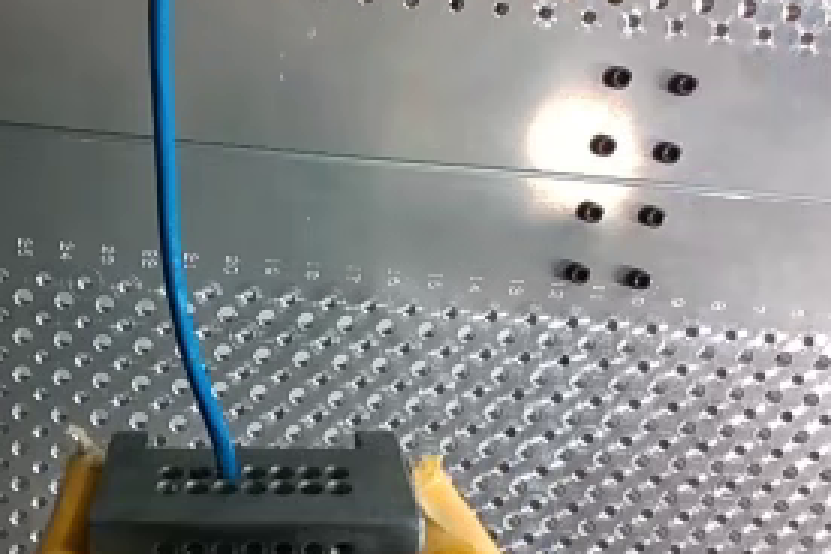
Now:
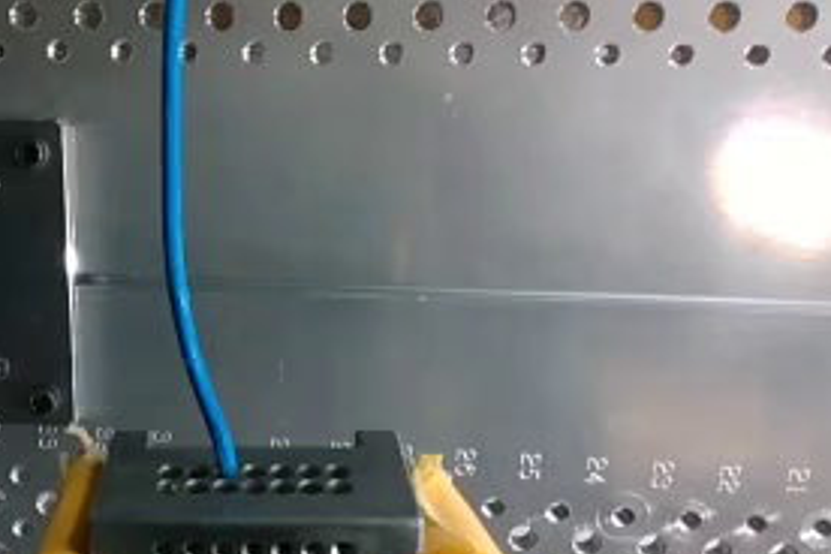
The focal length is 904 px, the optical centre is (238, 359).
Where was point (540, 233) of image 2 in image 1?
[19, 84]
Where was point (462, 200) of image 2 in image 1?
out of view
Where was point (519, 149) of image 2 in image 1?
[0, 25]
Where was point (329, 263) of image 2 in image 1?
out of view
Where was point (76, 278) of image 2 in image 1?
out of view
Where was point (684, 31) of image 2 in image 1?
out of view
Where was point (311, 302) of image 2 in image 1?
out of view
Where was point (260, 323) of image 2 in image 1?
out of view
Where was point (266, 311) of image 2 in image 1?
out of view
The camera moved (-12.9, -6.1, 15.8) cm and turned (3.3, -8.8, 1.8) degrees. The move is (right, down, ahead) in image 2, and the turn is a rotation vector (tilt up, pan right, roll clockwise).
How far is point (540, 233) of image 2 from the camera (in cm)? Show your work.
Same point in image 1: (19, 84)
Lens distortion: small
Without the rotation = (19, 84) rotated by (-3.3, 8.8, -1.8) degrees = (157, 151)
Parallax in x = 157 − 540 = -383 px
Pixels from centre = 157 − 238 = -81 px
Depth = (focal length × move right − pixels from centre × move ahead) ÷ parallax = (904 × (-12.9) − (-81) × 15.8) ÷ (-383) = (-11661.6 − (-1279.8)) ÷ (-383) = -10381.8 ÷ (-383) = 27.1 cm
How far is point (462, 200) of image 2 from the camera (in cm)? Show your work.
Same point in image 1: out of view, so can't triangulate
Estimated depth ≈ 27.3 cm
